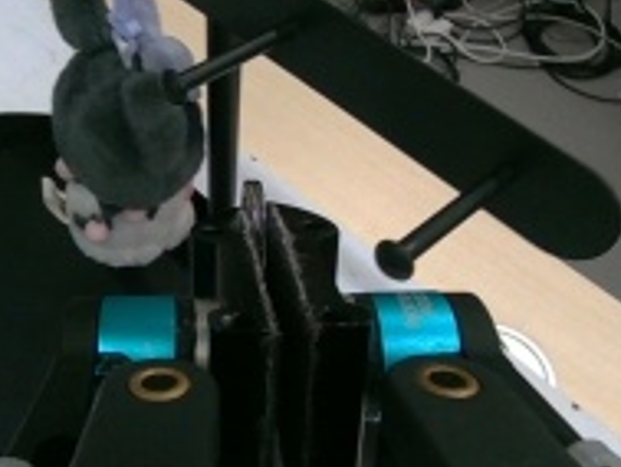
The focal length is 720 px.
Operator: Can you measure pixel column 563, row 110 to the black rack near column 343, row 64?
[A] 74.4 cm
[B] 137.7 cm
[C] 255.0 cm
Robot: B
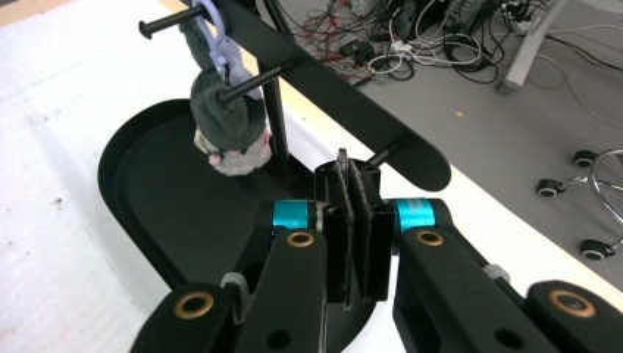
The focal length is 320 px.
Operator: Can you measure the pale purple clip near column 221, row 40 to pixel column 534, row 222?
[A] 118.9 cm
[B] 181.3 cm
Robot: A
